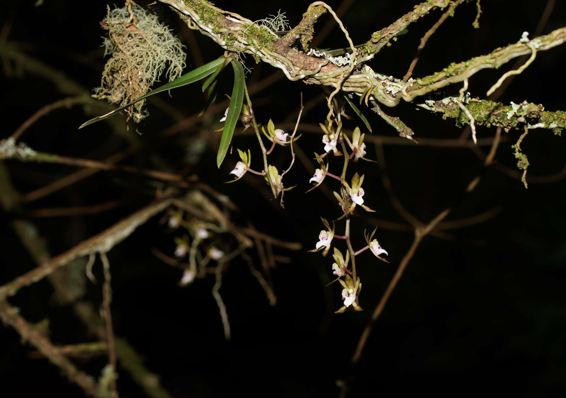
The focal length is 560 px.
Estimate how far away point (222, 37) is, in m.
0.388
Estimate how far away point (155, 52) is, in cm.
46.3
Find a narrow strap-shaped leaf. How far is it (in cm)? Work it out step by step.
Pixel: (167, 86)
Edge pixels: (78, 127), (223, 60)
Size in pixels = √((223 - 78)² + (127 - 60)²) = 160 px
True size ≈ 11.0 cm
Distance from the camera = focal length · true size / size in pixels = 560 · 11.0 / 160 = 38.5 cm
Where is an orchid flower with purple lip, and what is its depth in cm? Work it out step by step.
Pixel: (325, 238)
Edge pixels: (322, 254), (327, 221)
Size in pixels = √((327 - 322)² + (254 - 221)²) = 33 px
True size ≈ 2.3 cm
Distance from the camera = focal length · true size / size in pixels = 560 · 2.3 / 33 = 39.0 cm
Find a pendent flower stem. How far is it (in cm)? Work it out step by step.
Pixel: (348, 216)
Edge pixels: (340, 136), (354, 280)
Size in pixels = √((354 - 340)² + (280 - 136)²) = 145 px
True size ≈ 9.7 cm
Distance from the camera = focal length · true size / size in pixels = 560 · 9.7 / 145 = 37.5 cm
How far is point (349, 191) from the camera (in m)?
0.379
